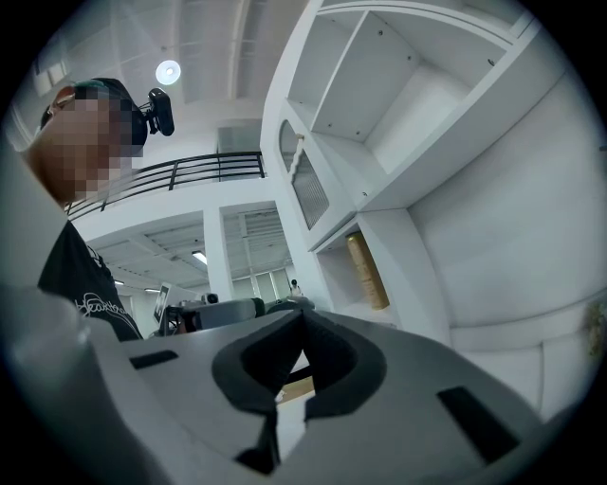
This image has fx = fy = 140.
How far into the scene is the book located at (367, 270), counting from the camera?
36.5 cm
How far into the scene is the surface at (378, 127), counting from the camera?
40.1 cm
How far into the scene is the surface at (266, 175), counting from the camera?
224.5 cm
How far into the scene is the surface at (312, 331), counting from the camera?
9.0 cm
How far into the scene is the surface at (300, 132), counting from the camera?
43.0 cm
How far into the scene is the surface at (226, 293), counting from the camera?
133.7 cm
